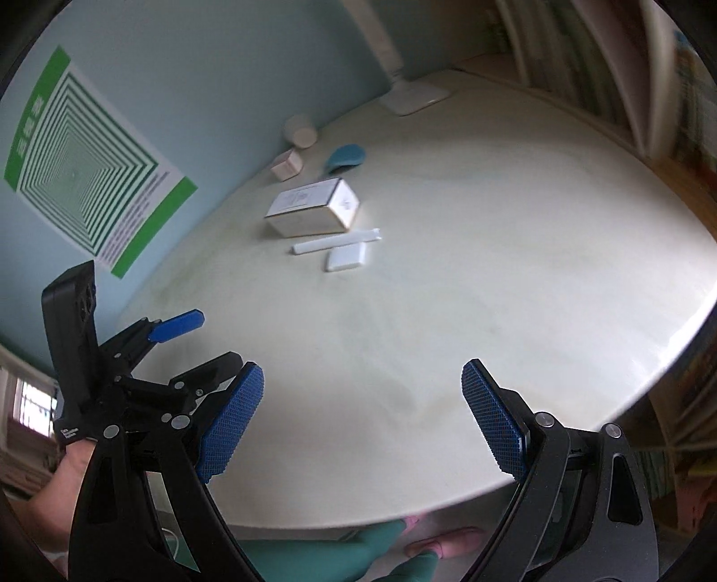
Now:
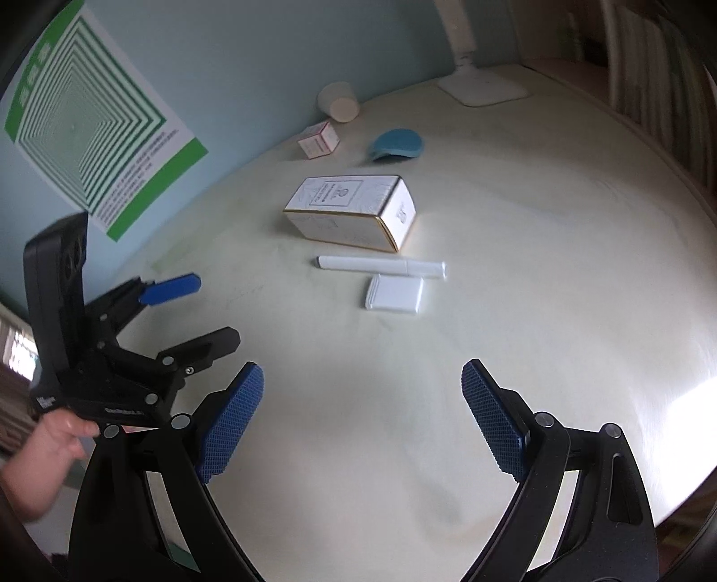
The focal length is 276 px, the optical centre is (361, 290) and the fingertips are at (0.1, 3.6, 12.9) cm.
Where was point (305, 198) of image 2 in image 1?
[279, 205]
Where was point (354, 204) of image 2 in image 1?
[311, 201]
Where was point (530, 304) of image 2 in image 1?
[444, 243]
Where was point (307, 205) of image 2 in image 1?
[280, 209]
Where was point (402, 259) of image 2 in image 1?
[349, 233]
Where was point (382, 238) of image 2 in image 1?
[334, 222]
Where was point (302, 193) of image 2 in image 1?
[276, 203]
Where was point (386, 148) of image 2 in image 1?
[337, 161]
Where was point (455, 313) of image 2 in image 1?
[389, 259]
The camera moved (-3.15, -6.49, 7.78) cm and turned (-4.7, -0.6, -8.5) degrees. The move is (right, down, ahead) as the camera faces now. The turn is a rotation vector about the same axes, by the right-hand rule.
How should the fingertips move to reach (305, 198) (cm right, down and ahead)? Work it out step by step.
In image 1: (279, 205)
Lens distortion: too large to triangulate
Depth by eye ≈ 24.9 cm
Right of the camera ≈ -5.4 cm
Down from the camera ≈ -8.8 cm
Offset = (right, down, depth) − fingertips = (-5.4, -8.8, 24.9) − (0.1, 3.6, 12.9) = (-5.5, -12.4, 12.0) cm
If I closed now, would that point be between the fingertips? no
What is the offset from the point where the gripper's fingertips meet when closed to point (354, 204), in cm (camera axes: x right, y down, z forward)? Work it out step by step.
In image 1: (311, 201)
Lens distortion: too large to triangulate
Depth by eye ≈ 21.3 cm
Right of the camera ≈ -0.6 cm
Down from the camera ≈ -6.9 cm
Offset = (right, down, depth) − fingertips = (-0.6, -6.9, 21.3) − (0.1, 3.6, 12.9) = (-0.7, -10.5, 8.4) cm
If I closed now, would that point be between the fingertips? no
